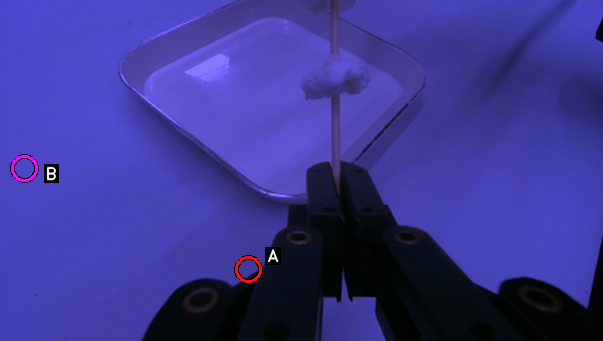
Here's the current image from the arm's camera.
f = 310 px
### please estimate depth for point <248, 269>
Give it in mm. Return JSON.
{"result_mm": 136}

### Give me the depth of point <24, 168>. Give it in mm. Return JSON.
{"result_mm": 153}

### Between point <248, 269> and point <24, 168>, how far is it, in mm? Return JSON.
{"result_mm": 125}

